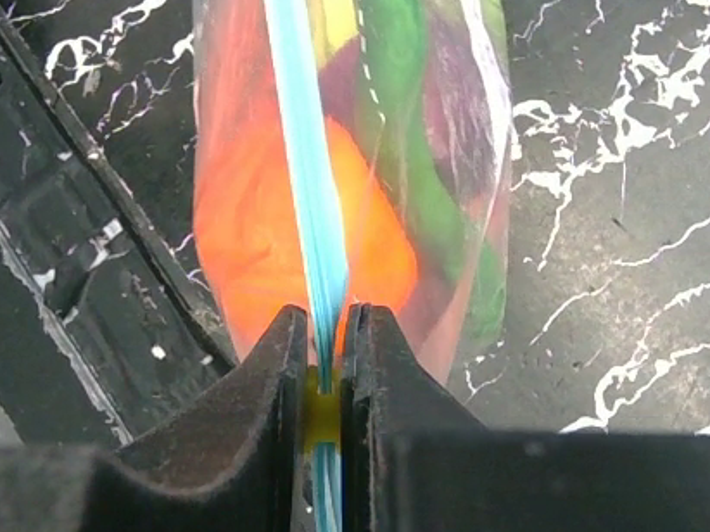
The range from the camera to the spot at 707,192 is 0.38 metres.
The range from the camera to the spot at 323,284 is 0.14 metres.
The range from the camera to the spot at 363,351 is 0.12 metres.
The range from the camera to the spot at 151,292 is 0.43 metres.
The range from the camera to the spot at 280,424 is 0.09 metres.
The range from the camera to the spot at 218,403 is 0.10 metres.
